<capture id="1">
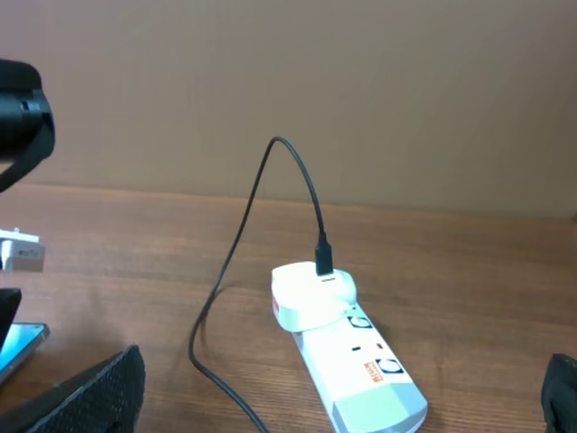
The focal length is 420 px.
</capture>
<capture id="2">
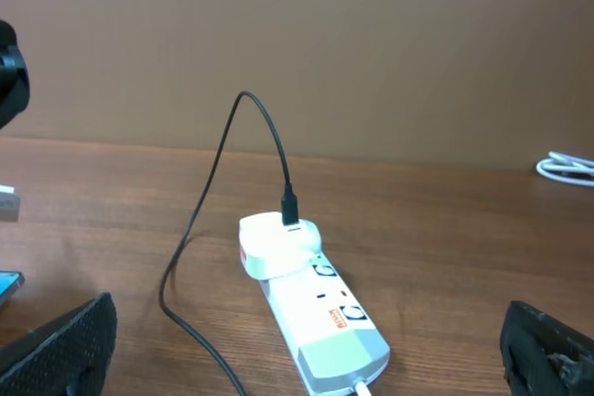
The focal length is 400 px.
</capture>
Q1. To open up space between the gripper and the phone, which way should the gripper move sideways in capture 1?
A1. Right.

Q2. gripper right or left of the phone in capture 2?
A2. Right.

